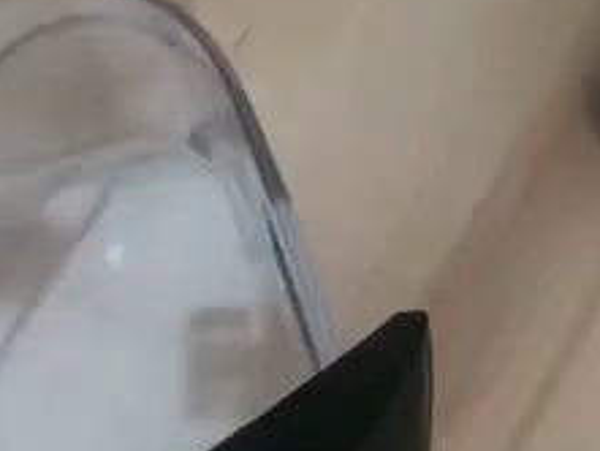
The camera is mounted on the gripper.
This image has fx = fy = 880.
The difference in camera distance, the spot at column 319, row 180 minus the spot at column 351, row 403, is 21.9 cm.
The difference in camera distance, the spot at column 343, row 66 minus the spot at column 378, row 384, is 21.6 cm.
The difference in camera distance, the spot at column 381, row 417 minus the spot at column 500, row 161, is -21.9 cm.
